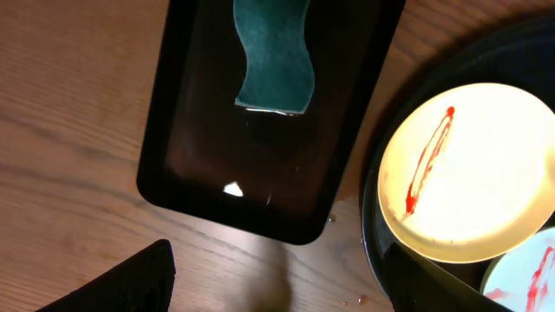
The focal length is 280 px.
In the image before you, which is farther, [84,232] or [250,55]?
[84,232]

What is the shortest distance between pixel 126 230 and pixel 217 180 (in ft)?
0.418

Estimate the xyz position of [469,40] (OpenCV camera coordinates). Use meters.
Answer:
(0.189, -0.116, 0.277)

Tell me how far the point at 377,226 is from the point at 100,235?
1.051 feet

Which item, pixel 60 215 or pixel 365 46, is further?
pixel 60 215

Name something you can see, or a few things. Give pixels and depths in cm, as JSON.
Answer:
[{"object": "sponge", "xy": [273, 52], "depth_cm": 25.6}]

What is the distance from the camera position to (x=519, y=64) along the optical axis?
0.274 metres

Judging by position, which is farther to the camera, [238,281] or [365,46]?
[238,281]

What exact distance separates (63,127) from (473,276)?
1.605 ft

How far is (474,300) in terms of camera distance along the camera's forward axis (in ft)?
0.194

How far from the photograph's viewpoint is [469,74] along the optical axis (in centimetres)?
27.7

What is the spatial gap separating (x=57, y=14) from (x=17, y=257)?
0.287 m

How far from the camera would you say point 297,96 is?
264 mm

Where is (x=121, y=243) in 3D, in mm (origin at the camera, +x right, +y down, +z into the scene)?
(-186, 102, 330)

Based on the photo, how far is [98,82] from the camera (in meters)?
0.290

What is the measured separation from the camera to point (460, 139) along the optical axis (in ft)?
0.950

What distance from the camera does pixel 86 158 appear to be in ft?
1.009

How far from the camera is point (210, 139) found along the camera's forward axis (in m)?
0.299
